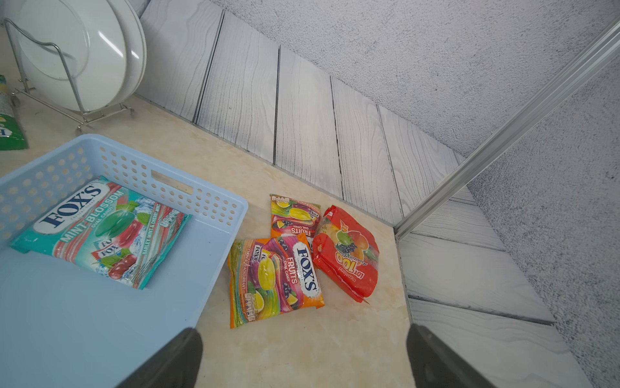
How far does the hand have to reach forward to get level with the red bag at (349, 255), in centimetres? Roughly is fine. 28
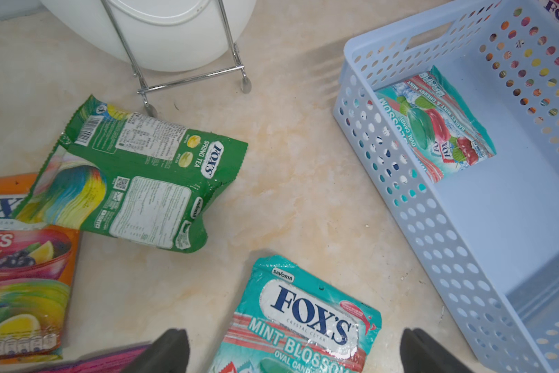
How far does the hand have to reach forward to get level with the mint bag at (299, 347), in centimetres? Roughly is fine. 7
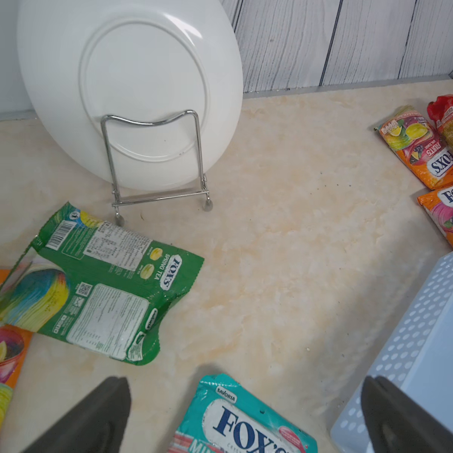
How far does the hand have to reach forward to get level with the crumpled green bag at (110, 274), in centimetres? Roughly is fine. 16
